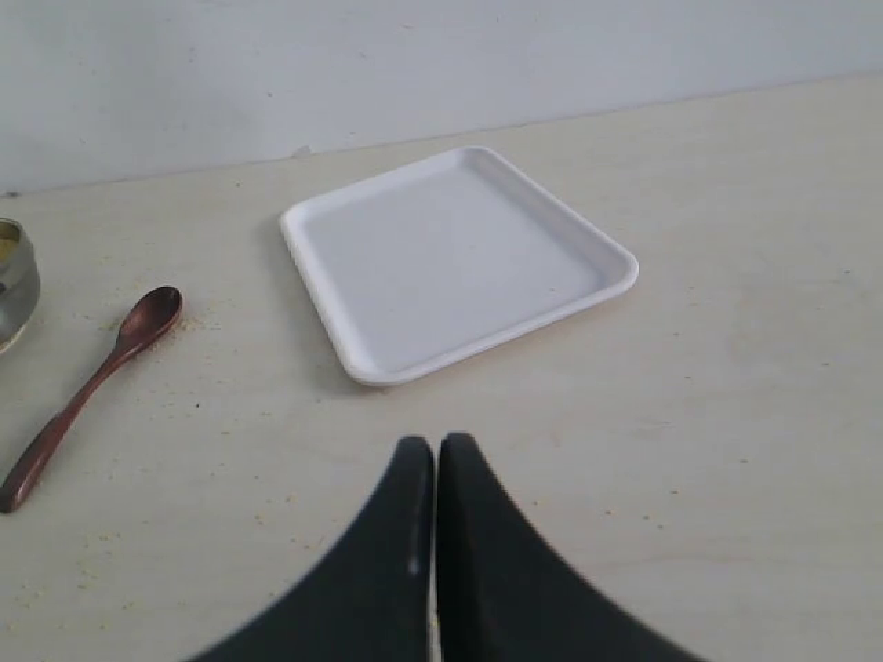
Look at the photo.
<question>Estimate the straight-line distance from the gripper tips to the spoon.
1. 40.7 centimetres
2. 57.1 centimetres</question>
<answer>1</answer>
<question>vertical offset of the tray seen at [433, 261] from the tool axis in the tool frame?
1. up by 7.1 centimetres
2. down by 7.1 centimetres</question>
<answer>2</answer>
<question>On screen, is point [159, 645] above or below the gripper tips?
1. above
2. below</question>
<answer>2</answer>
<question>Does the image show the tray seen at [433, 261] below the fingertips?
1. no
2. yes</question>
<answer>1</answer>
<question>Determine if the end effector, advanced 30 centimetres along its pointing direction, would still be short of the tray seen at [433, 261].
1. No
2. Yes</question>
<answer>2</answer>
